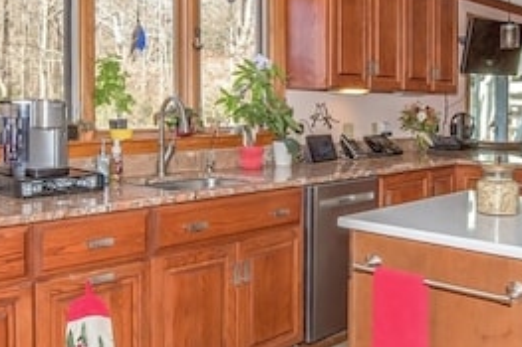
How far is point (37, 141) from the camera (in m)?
2.60
